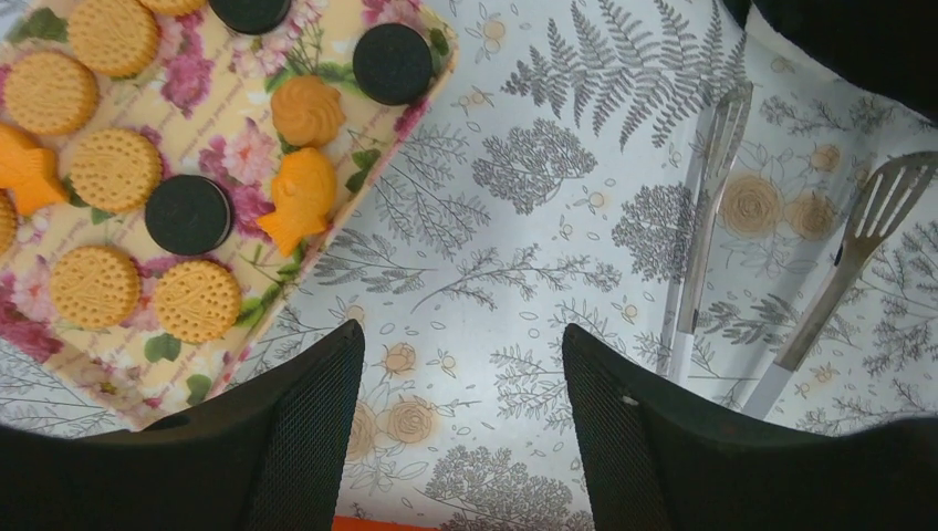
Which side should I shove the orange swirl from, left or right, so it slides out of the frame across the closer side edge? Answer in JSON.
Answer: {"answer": "right"}
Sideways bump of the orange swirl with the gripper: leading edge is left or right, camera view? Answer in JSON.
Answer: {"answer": "left"}
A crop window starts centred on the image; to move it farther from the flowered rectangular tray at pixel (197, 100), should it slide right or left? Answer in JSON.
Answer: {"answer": "right"}
